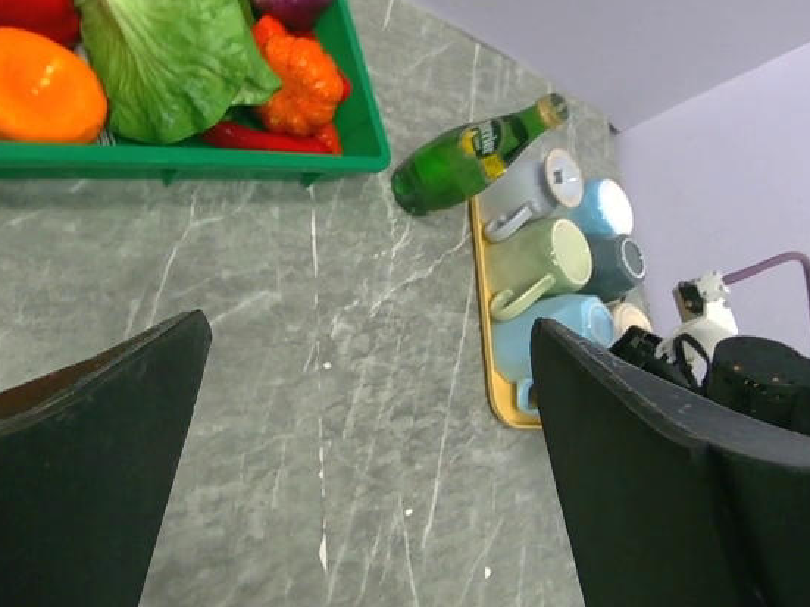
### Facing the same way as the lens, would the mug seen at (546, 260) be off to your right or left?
Right.

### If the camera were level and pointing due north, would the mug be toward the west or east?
East.

